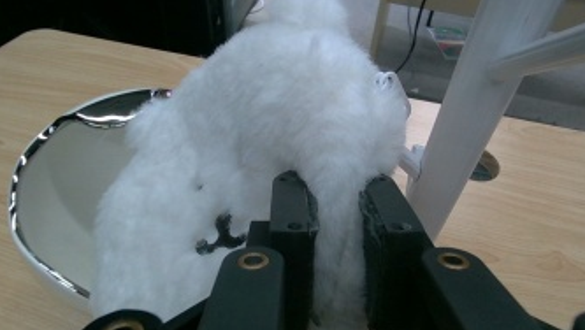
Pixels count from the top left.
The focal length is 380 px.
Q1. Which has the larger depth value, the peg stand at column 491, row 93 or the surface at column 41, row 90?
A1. surface at column 41, row 90

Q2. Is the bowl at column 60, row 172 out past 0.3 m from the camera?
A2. Nope

